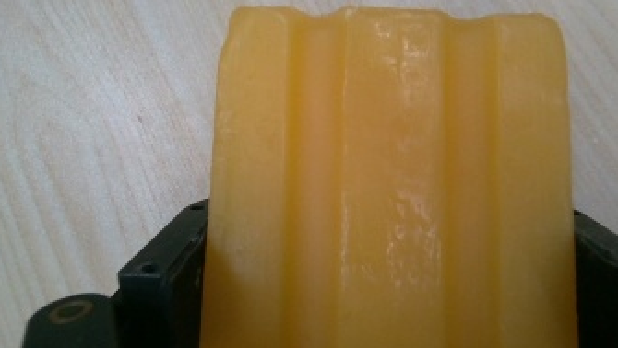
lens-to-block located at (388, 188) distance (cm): 8
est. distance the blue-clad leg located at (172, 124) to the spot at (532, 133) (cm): Not found
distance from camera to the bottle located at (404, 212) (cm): No bottle in this image
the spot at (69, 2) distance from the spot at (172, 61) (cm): 4
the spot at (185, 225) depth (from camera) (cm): 8
